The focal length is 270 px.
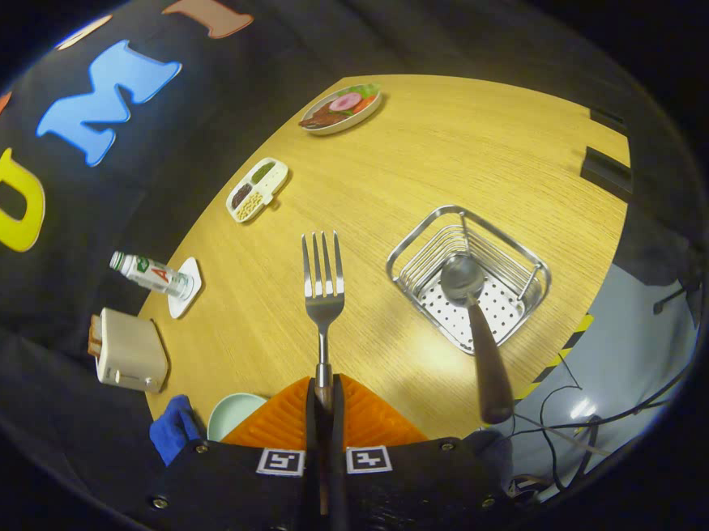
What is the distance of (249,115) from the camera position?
0.596 meters

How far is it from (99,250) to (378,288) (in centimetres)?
78.3

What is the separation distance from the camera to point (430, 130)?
1.203 ft

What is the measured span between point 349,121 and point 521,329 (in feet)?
1.603

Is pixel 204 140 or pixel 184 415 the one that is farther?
pixel 204 140

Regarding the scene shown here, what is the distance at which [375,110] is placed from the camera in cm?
47.3

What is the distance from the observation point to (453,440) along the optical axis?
0.215ft

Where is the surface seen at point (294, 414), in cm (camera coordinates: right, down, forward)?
(-2.4, 7.3, 9.5)

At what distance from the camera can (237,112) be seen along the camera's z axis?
0.570 m

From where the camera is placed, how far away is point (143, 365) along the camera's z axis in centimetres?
37.4

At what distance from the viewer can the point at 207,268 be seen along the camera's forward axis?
19.88 inches

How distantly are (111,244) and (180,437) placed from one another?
632 mm

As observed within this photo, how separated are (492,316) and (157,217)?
31.28 inches

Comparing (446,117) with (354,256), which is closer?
(354,256)

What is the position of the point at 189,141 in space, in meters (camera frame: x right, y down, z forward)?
(-0.424, -0.390, 0.532)

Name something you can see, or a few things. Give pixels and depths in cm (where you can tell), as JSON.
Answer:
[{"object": "wooden worktop", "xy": [417, 161], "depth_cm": 34.8}, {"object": "fork", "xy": [322, 285]}]

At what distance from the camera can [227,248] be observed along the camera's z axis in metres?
0.494

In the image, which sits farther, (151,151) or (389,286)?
(151,151)
